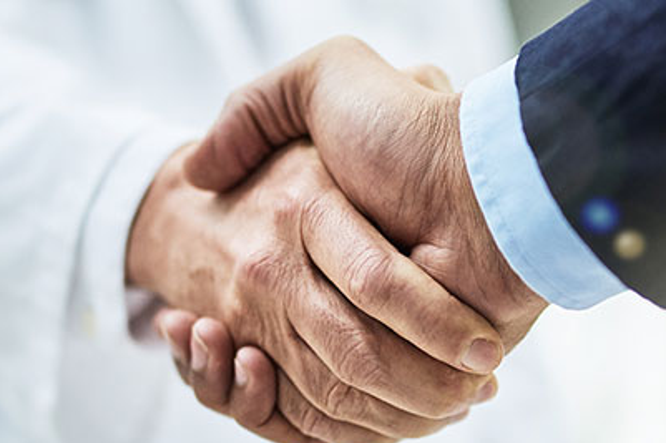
the light blue shirt cuff @ (523, 198) distance to camera: 47.7 cm
the light blue shirt cuff @ (523, 198) estimated length: 9.2 cm
